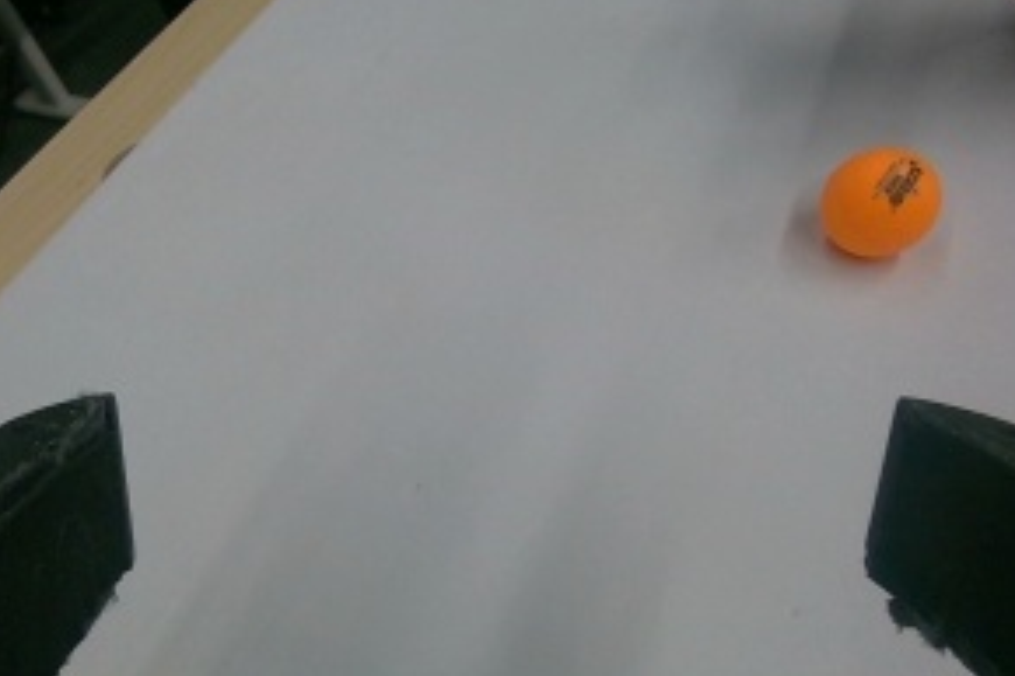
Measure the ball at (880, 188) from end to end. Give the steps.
True size ≈ 4.0 cm
Edge pixels: (880, 148), (880, 260)
Apparent size = 260 - 148 = 112 px
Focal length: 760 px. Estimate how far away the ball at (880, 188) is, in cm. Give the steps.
Depth = focal length · true size / apparent size = 760 · 4.0 / 112 = 27.1 cm
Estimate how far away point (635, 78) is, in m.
0.39
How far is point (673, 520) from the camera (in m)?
0.25
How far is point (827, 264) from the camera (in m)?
0.30
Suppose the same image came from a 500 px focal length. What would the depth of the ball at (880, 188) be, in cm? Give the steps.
Depth = focal length · true size / apparent size = 500 · 4.0 / 112 = 17.9 cm
